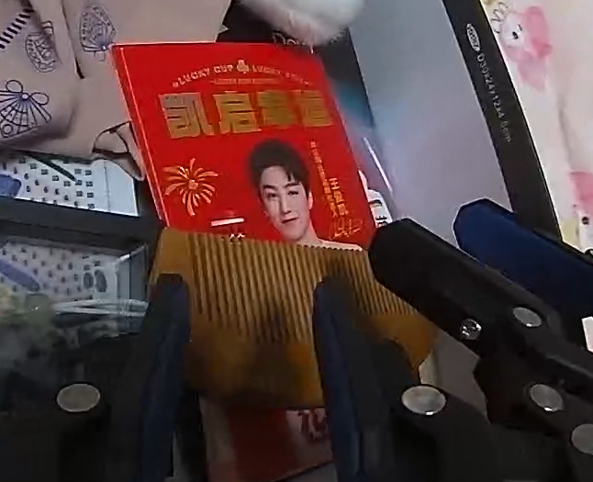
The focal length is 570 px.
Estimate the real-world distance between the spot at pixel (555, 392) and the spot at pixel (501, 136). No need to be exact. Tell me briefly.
0.12 meters
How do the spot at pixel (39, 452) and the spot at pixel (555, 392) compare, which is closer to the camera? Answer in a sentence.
The closer one is the spot at pixel (39, 452).
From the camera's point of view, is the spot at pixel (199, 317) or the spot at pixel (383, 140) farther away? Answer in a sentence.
It would be the spot at pixel (383, 140).
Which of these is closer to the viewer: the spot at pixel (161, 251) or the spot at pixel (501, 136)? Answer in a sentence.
I'd say the spot at pixel (161, 251).
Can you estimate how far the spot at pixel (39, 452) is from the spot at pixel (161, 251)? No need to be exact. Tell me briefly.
roughly 0.08 meters
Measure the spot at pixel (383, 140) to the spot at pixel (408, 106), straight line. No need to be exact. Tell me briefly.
approx 0.02 meters
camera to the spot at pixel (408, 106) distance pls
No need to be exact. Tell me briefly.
Somewhere near 0.22 meters.
